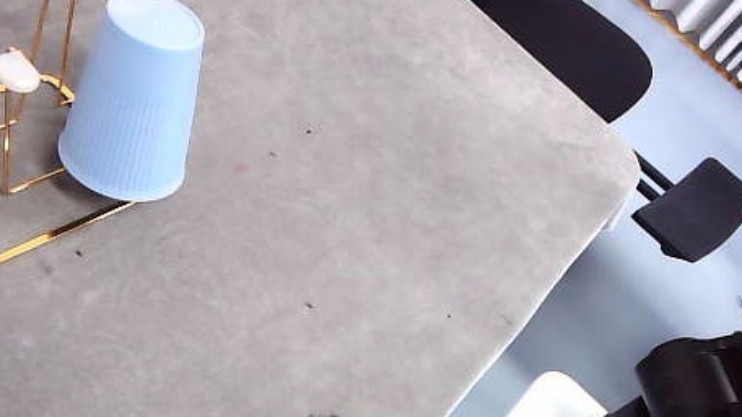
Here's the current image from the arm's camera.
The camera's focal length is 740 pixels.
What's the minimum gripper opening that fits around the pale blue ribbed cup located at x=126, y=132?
6.9 cm
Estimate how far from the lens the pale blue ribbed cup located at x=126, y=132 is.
44.5 cm
